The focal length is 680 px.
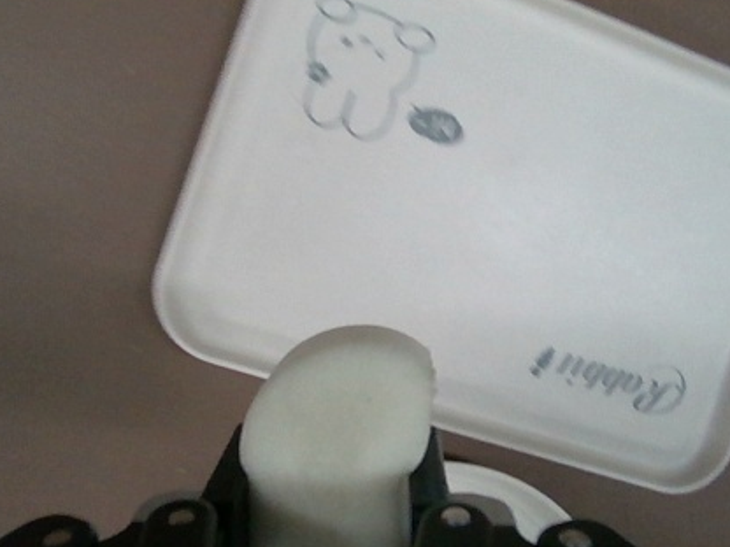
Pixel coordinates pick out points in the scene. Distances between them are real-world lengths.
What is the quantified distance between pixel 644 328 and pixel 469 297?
98 mm

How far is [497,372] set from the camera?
344 mm

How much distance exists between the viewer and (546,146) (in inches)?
13.38

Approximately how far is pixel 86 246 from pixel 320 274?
0.353 feet

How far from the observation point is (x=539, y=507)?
330 mm

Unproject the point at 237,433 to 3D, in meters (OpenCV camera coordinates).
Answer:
(-0.028, 0.036, 0.155)

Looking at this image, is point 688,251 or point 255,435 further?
point 688,251

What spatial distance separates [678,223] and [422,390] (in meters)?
0.262

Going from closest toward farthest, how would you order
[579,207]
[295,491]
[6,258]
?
[295,491] → [6,258] → [579,207]

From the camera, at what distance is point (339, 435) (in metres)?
0.139

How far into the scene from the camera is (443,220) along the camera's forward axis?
13.16 inches

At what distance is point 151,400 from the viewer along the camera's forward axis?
1.056 feet

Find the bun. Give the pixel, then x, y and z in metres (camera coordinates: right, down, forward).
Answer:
(334, 456), at (-0.006, 0.036, 0.137)

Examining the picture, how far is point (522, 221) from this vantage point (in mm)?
341

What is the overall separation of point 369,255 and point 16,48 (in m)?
0.186

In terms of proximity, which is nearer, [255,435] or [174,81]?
[255,435]

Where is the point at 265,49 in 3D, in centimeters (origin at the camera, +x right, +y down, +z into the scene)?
(-4.6, -10.5, 31.3)

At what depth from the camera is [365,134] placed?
32.4 centimetres
